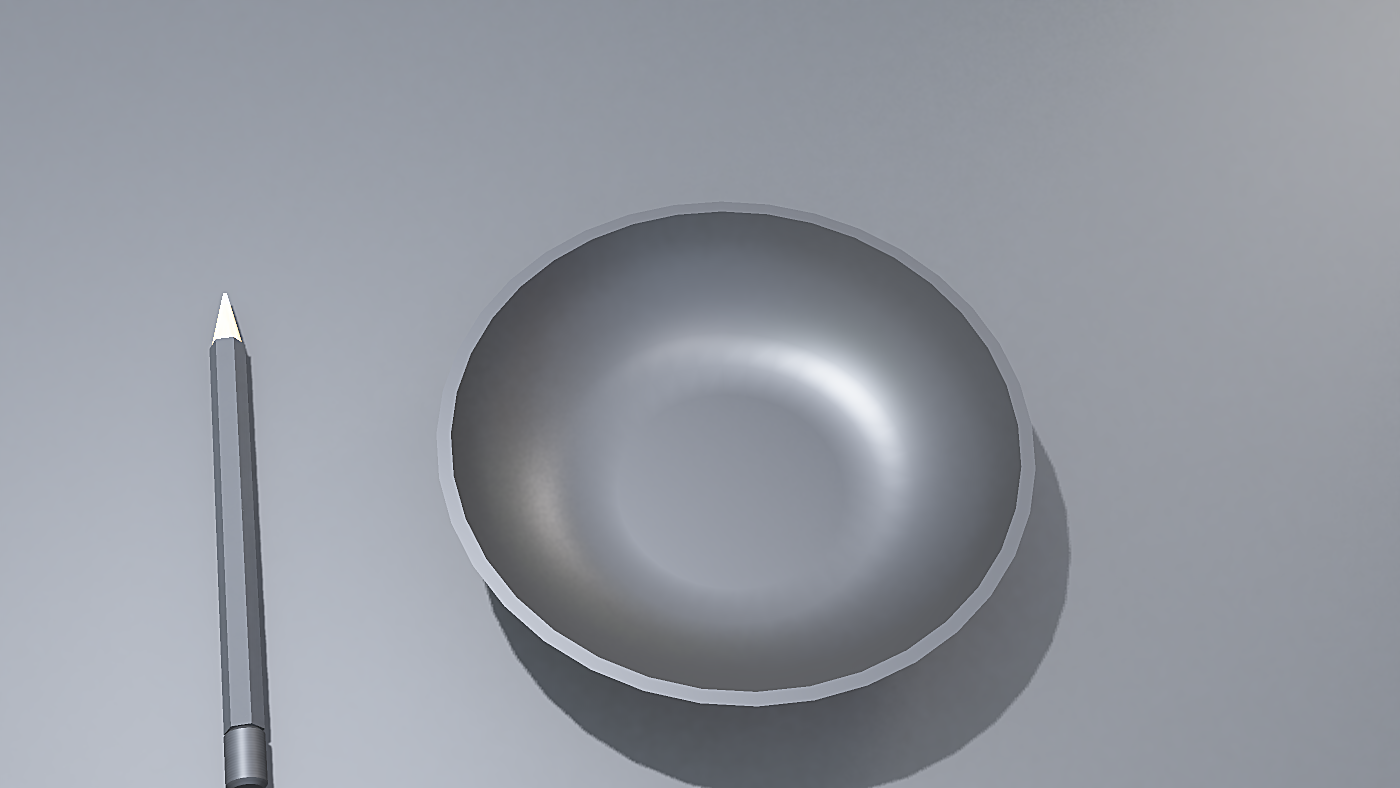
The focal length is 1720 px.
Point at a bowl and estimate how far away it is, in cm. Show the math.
Location: (735, 453)
Endpoints: (442, 396), (1029, 511)
Size in pixels = √((1029 - 442)² + (511 - 396)²) = 598 px
Real size ≈ 12.5 cm
Depth = focal length · real size / size in pixels = 1720 · 12.5 / 598 = 36.0 cm
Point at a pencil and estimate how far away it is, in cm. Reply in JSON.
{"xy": [236, 560], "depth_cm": 36.4}
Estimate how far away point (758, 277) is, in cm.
40.4
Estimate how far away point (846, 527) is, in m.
0.38
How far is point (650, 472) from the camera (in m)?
0.39
